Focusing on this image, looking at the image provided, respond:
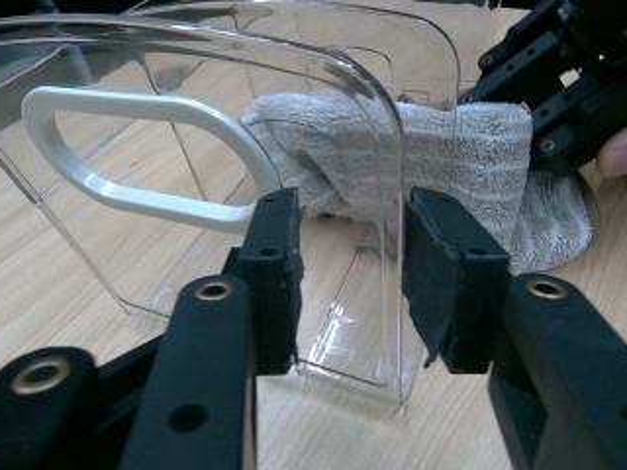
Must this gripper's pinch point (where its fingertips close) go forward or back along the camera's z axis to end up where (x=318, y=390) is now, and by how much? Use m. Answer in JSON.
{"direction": "forward", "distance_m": 0.076}

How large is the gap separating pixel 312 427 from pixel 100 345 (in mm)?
118

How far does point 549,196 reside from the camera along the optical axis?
20.1cm

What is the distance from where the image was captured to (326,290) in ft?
0.72

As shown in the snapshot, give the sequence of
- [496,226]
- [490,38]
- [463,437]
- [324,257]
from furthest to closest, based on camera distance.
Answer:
[490,38], [324,257], [496,226], [463,437]

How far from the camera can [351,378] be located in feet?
0.61

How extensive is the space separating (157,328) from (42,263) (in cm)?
10.6

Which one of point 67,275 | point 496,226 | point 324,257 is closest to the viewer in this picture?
point 496,226

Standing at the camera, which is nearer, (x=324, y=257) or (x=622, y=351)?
(x=622, y=351)

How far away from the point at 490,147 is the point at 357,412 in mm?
120

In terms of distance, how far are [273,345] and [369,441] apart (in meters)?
0.10

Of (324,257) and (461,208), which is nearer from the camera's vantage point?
(461,208)

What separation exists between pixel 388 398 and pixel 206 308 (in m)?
0.13

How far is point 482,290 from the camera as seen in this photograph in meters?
0.08

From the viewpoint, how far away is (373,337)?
0.20 metres

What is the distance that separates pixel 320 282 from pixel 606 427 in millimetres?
179

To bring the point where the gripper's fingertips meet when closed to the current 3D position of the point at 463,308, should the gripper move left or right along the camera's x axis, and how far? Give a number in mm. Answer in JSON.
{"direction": "right", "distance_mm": 21}

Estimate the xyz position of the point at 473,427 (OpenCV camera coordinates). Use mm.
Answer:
(62, 75, 164)

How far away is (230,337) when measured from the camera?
65mm

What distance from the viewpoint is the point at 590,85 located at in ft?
0.54

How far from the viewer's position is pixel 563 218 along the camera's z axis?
0.663 feet

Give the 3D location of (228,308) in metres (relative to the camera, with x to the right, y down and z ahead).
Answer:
(-0.014, 0.012, 0.071)

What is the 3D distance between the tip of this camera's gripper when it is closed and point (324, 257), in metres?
0.13

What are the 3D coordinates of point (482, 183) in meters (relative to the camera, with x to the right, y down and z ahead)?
(0.071, -0.022, 0.175)

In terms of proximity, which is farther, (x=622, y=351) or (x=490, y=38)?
(x=490, y=38)

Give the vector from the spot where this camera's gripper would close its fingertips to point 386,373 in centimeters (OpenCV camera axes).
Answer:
(2.4, 6.5, 7.7)

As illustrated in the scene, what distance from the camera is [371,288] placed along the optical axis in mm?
217
